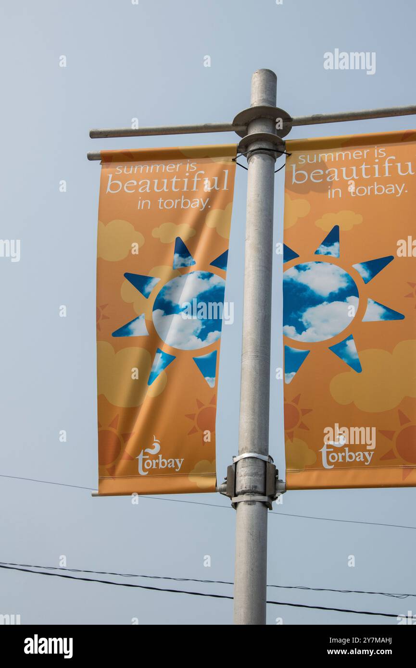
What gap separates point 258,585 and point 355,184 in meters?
3.50

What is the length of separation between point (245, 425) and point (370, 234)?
6.59ft

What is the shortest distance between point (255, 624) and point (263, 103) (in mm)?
4346

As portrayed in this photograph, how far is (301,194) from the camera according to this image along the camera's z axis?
23.9ft

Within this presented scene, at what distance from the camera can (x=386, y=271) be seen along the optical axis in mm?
6895

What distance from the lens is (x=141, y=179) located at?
303 inches

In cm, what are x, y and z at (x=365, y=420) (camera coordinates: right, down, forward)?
(121, 67, 639)

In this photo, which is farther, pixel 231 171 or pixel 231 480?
pixel 231 171

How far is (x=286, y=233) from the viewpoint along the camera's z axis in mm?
7148

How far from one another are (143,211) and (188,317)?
3.78 feet

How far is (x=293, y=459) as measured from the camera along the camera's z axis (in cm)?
637

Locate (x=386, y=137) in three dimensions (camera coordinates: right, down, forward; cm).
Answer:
(159, -175, 741)

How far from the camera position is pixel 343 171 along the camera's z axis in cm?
733

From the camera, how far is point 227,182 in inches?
295

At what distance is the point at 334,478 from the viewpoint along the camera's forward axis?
20.6ft

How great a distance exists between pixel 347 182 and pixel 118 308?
2.28 m

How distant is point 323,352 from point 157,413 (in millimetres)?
1438

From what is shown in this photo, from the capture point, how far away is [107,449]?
675 cm

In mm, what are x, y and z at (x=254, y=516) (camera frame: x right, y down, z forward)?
(336, 1332, 6059)

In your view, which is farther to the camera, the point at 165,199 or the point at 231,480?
the point at 165,199
